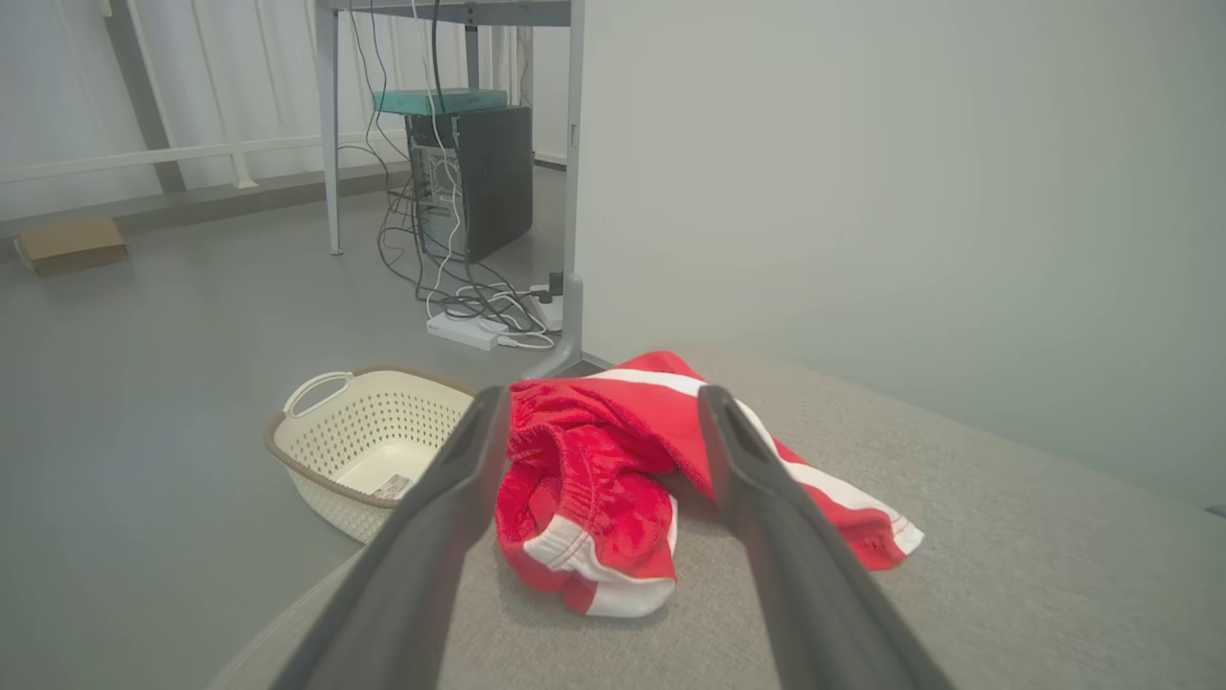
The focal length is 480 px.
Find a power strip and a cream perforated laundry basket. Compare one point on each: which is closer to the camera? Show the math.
Power strip: pixel (457, 329), depth ≈ 117.0 cm
Cream perforated laundry basket: pixel (355, 447), depth ≈ 75.5 cm
Compare the depths: 75.5 < 117.0
Closer: cream perforated laundry basket
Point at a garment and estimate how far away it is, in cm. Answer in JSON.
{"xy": [606, 432], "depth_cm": 24.7}
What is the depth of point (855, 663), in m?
0.051
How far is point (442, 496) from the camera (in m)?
0.074
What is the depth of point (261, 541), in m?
0.618
